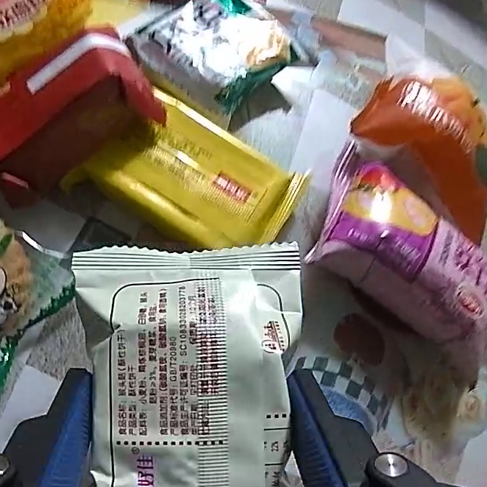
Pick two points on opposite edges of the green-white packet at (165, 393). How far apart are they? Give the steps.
Real size: about 4.9 cm
Opposite edges: (94, 394), (287, 392)
Apparent size = sqrt((287 - 94)^2 + (394 - 392)^2) = 193 px
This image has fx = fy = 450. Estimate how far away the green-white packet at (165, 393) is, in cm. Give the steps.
Distance from the camera = focal length * real size / apparent size = 450 * 4.9 / 193 = 11.4 cm
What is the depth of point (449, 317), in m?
0.16
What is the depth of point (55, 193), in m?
0.18
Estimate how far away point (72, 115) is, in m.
0.15
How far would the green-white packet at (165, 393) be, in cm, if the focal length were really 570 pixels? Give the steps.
Distance from the camera = focal length * real size / apparent size = 570 * 4.9 / 193 = 14.5 cm
